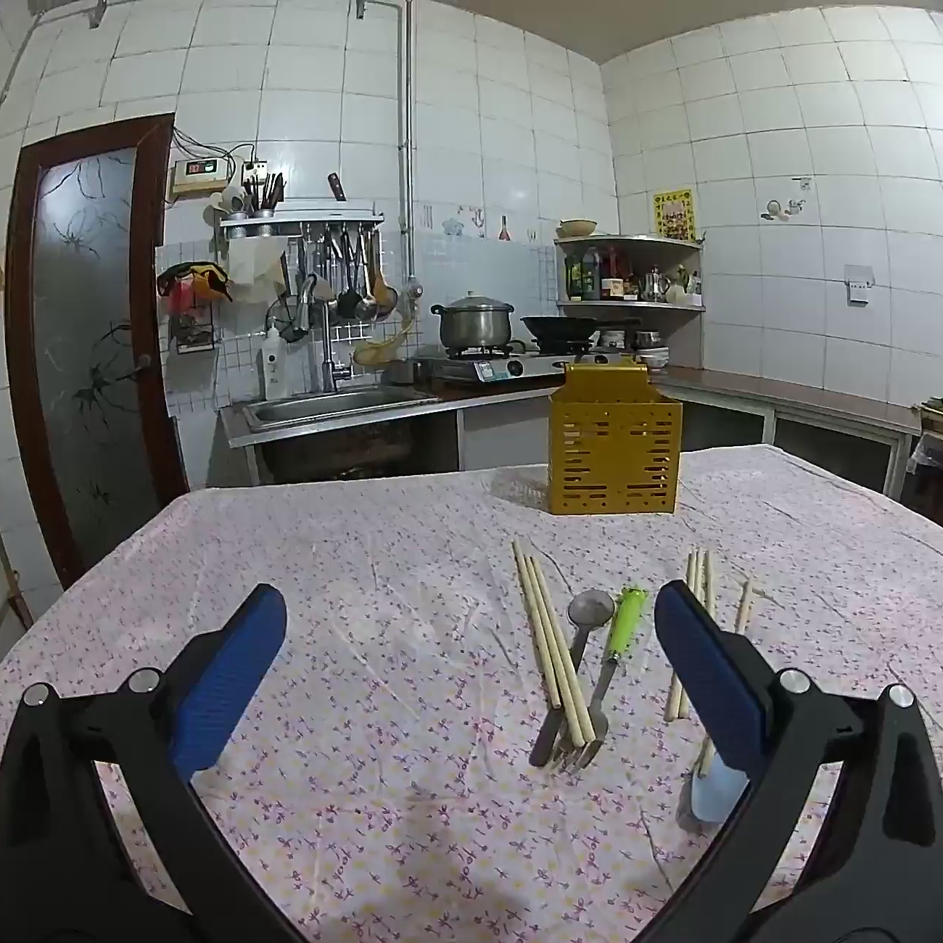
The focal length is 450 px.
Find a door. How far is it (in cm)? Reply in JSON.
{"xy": [91, 342], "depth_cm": 108.8}
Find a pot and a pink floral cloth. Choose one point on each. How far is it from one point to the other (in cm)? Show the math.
Pot: pixel (474, 323), depth ≈ 144.3 cm
Pink floral cloth: pixel (360, 581), depth ≈ 38.6 cm
Gap across the image ≈ 58.3 cm
Depth gap = 144.3 - 38.6 = 105.7 cm
Distance = √(gap across the image² + depth gap²) = √(58.3² + 105.7²) = 120.7 cm
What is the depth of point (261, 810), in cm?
15.8
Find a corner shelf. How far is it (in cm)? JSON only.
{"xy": [635, 280], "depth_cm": 201.9}
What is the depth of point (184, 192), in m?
1.100
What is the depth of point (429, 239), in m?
1.671
